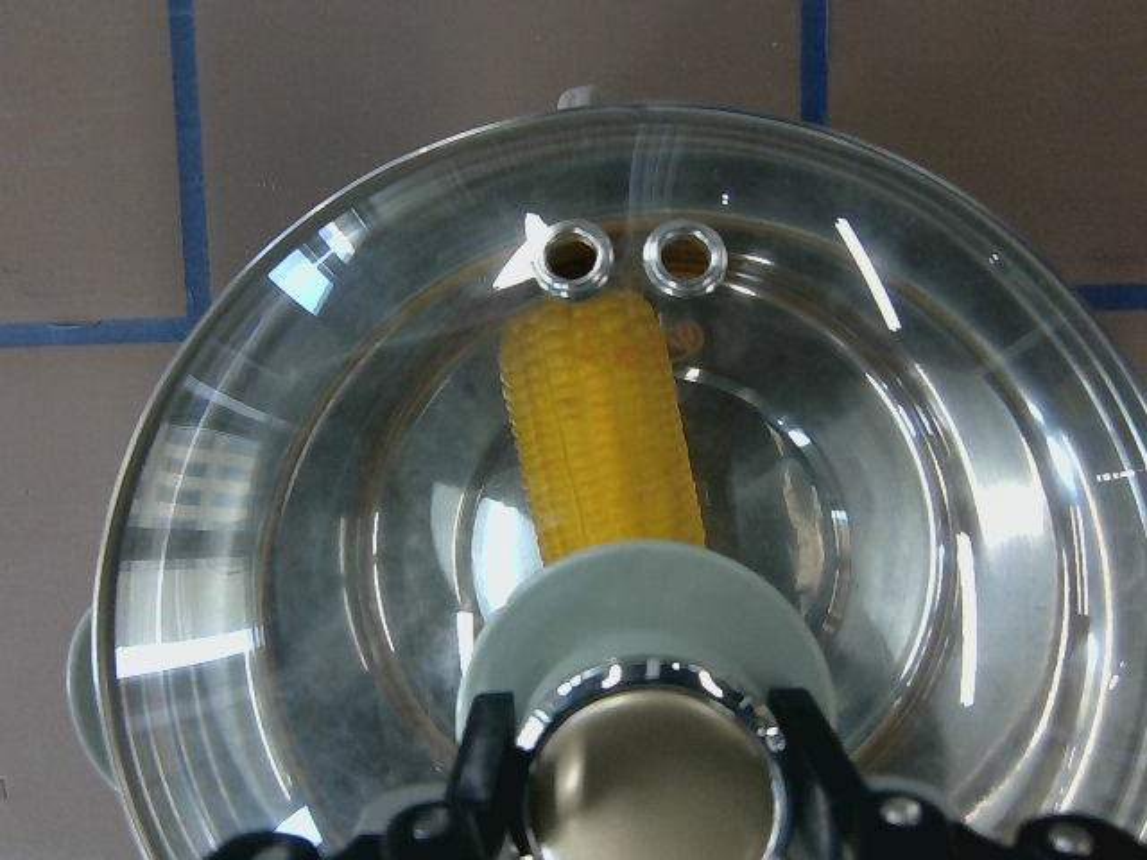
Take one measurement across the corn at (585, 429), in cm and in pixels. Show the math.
True size ≈ 4.7 cm
Edge pixels: (517, 444), (677, 411)
Apparent size = √((677 - 517)² + (444 - 411)²) = 163 px
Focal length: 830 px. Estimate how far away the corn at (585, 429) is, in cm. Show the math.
Depth = focal length × true size / apparent size = 830 × 4.7 / 163 = 23.9 cm
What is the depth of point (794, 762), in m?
0.122
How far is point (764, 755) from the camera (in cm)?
12.4
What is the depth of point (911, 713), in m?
0.262
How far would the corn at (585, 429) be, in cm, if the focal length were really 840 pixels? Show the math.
Depth = focal length × true size / apparent size = 840 × 4.7 / 163 = 24.2 cm
